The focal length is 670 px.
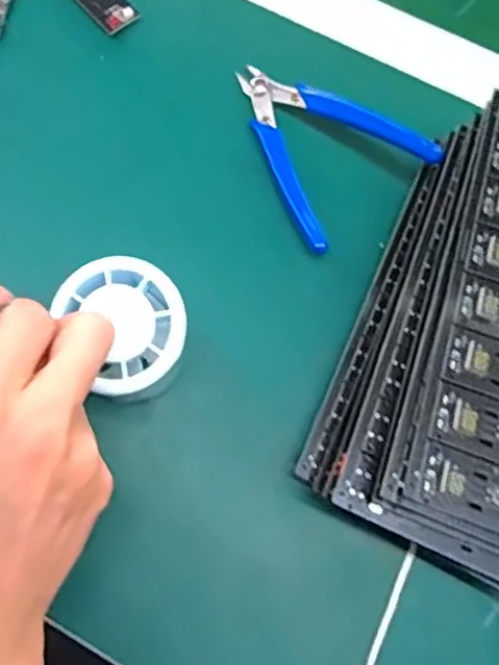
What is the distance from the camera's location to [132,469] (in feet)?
1.066

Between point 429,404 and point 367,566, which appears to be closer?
point 429,404

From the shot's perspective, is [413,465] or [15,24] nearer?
[413,465]

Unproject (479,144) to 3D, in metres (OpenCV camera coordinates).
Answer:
(0.110, -0.093, 0.329)

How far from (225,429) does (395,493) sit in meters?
0.093

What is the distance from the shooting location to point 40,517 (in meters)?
0.222

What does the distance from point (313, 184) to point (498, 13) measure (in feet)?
1.341

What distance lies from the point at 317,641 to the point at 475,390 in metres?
0.130

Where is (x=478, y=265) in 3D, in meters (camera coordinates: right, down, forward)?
(0.099, -0.031, 0.303)

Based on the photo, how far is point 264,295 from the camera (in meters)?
0.368

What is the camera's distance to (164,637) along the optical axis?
0.308 meters

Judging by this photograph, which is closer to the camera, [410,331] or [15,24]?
[410,331]

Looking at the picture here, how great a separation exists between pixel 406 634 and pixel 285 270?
181 mm

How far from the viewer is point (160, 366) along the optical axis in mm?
277

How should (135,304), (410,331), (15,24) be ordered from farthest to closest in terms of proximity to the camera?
1. (15,24)
2. (410,331)
3. (135,304)

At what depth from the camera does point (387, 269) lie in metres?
0.351

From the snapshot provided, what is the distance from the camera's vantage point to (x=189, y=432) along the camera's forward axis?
337 millimetres

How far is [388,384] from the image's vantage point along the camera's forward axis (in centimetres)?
30.6

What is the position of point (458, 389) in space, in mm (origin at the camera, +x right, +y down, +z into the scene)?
(83, 21, 287)

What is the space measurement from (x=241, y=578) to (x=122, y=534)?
57mm

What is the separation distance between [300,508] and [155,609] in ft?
0.260

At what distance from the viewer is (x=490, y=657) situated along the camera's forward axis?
1.086 feet

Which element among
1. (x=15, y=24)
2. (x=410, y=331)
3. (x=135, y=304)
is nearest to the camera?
(x=135, y=304)
